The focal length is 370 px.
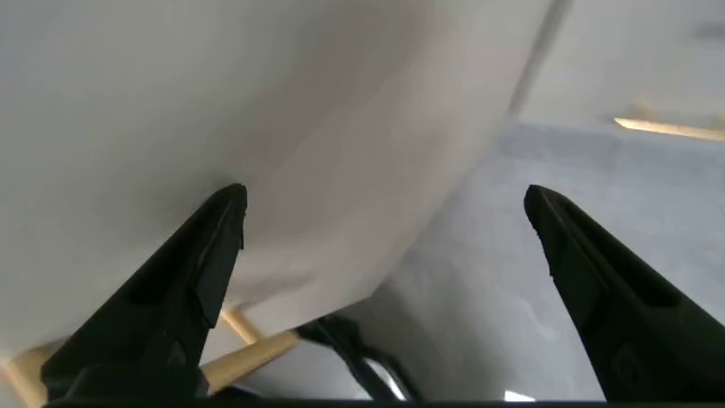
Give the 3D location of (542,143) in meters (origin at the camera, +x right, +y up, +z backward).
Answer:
(0.370, 0.120, -0.753)

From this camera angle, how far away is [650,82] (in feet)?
1.568

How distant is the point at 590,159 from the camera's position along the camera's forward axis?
0.725 m

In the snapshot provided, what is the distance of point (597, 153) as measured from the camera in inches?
28.50

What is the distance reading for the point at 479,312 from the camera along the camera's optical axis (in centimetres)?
72.3

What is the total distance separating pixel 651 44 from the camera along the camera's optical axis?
1.371ft

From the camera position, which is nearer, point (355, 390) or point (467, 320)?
point (355, 390)

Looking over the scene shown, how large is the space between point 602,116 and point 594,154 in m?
0.164

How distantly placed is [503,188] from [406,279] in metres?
0.273

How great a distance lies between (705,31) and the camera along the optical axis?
378mm

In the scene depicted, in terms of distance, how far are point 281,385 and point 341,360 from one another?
10.4cm

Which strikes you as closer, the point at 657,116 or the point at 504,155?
the point at 657,116

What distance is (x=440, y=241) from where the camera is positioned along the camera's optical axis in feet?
2.510

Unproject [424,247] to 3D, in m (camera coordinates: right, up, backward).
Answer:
(0.132, -0.094, -0.771)

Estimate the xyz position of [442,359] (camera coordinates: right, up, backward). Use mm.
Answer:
(161, -311, -727)

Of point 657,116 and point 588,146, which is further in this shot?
point 588,146

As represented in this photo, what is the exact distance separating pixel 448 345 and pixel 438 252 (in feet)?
0.600

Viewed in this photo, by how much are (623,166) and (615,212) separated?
9.3 cm

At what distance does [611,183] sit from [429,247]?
36.9cm

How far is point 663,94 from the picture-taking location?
49.4 cm

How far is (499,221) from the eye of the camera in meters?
0.744
